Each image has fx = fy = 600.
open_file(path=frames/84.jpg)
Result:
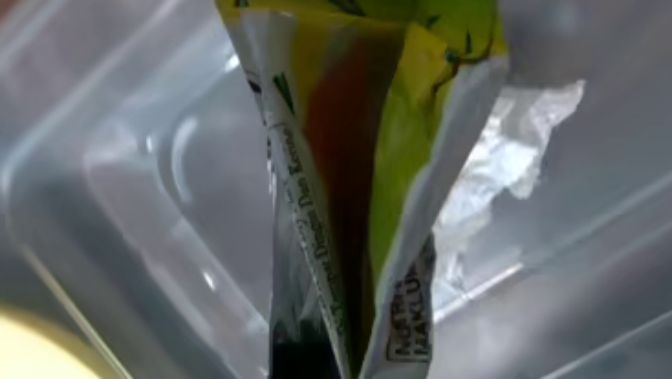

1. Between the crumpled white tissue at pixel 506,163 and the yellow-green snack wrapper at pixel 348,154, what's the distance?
11.3 cm
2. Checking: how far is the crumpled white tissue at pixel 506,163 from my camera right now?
19.2 cm
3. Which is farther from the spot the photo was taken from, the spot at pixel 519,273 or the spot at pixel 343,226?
The spot at pixel 519,273
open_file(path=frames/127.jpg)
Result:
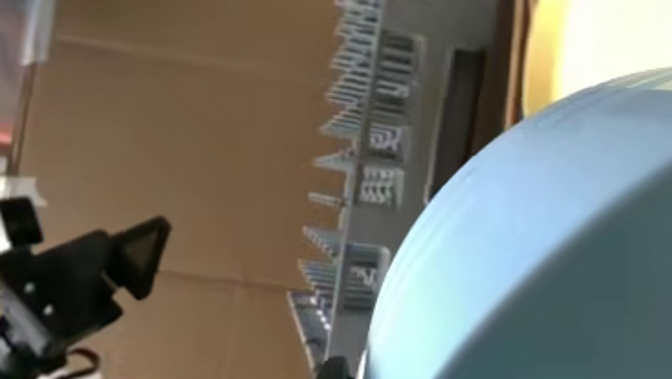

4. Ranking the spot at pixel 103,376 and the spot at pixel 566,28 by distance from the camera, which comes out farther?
The spot at pixel 103,376
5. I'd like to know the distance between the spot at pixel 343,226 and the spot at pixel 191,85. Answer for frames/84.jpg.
13.8 cm
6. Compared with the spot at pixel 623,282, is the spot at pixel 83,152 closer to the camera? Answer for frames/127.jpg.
No
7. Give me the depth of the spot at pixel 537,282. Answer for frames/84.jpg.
20.1 cm
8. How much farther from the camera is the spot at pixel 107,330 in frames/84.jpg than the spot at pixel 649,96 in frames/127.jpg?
16.1 cm
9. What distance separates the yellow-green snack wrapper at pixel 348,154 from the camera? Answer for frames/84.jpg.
9.2 cm
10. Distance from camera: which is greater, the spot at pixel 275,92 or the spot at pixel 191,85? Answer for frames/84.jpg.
The spot at pixel 191,85
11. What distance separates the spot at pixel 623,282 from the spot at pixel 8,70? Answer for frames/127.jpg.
116.3 cm
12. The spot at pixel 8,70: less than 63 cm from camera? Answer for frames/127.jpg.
No
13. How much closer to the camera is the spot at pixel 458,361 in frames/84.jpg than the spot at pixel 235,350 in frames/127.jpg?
87.3 cm
